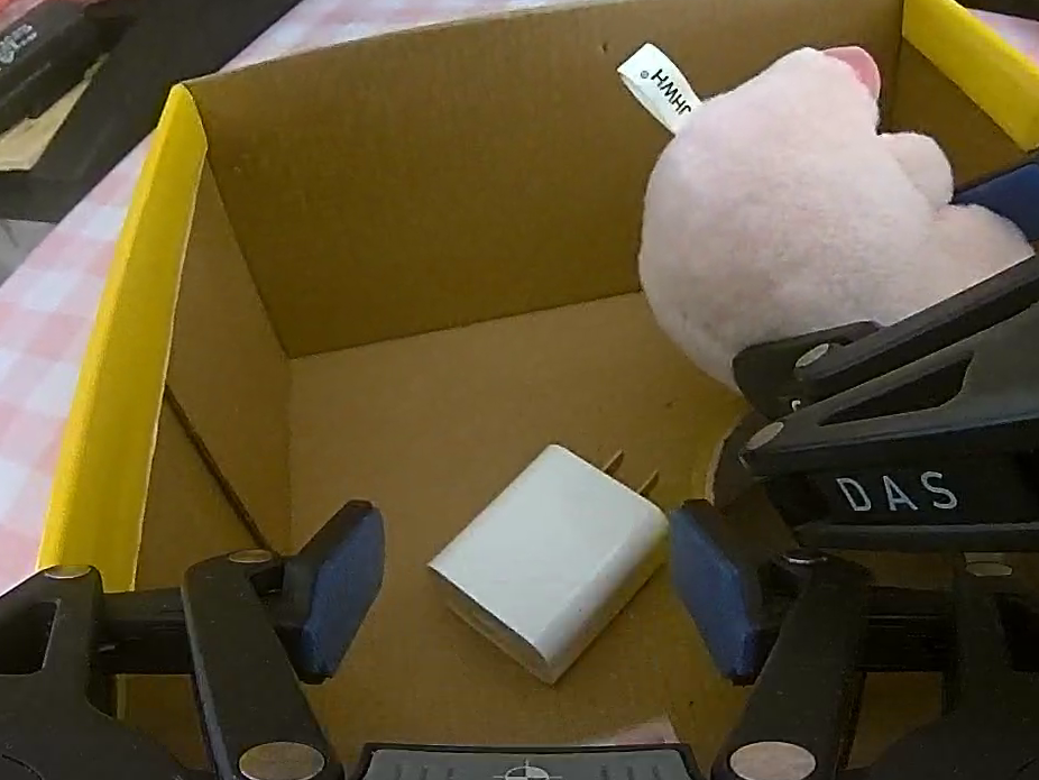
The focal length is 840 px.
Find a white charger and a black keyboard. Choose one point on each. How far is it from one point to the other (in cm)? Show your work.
White charger: at (545, 558), depth ≈ 20.7 cm
Black keyboard: at (158, 2), depth ≈ 51.2 cm
Gap across the image ≈ 38.3 cm
Depth gap = 51.2 - 20.7 = 30.5 cm
Straight-line distance = √(gap across the image² + depth gap²) = √(38.3² + 30.5²) = 49.0 cm
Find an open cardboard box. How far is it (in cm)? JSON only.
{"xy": [141, 260], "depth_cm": 17.3}
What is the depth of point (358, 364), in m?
0.301
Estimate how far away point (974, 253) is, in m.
0.163
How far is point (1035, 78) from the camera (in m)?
0.192
